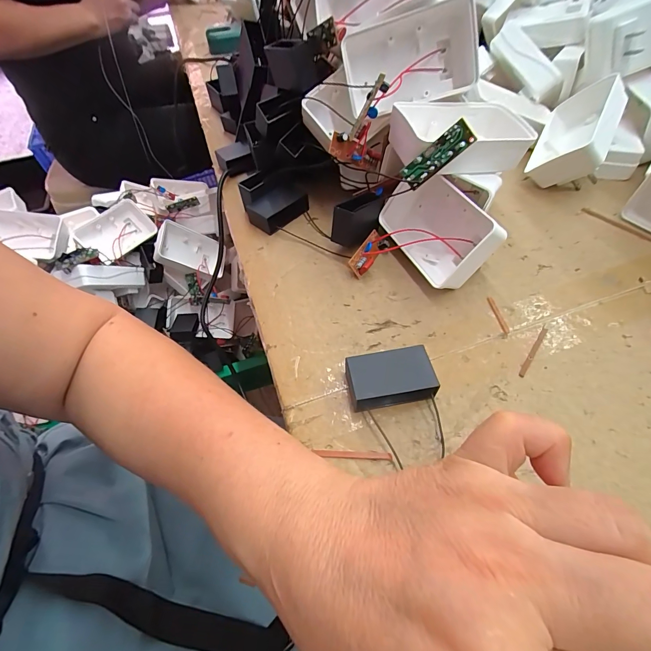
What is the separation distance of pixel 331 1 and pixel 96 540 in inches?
17.63

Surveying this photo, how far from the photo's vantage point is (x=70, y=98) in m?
0.74

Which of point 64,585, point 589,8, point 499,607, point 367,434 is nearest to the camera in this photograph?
point 499,607

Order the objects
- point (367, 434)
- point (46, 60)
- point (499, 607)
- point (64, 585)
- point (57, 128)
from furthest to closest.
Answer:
point (57, 128) → point (46, 60) → point (64, 585) → point (367, 434) → point (499, 607)

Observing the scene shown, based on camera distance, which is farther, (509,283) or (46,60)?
(46,60)

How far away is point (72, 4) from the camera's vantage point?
2.092 feet

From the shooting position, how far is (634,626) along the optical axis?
0.258ft

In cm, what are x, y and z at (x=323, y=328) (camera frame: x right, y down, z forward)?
(-0.1, 0.2, 24.0)

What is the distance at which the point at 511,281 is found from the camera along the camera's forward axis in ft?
0.85

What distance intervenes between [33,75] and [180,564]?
0.94 meters

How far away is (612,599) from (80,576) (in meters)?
0.30

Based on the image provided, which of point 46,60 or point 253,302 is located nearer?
point 253,302

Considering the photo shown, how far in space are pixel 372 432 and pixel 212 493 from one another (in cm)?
9.2

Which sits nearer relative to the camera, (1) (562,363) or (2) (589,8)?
(1) (562,363)

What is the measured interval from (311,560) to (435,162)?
8.60 inches

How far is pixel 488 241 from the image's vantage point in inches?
8.59

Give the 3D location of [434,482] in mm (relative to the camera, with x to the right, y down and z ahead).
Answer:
(39, 56, 123)

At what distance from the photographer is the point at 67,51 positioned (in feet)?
2.27

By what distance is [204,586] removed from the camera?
320mm

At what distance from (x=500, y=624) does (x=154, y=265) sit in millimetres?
518

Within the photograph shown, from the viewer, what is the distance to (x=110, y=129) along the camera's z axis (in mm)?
781

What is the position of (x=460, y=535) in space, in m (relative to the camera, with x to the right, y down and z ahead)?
(0.039, 0.061, 0.100)

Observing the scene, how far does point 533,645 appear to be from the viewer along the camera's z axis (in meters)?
0.08
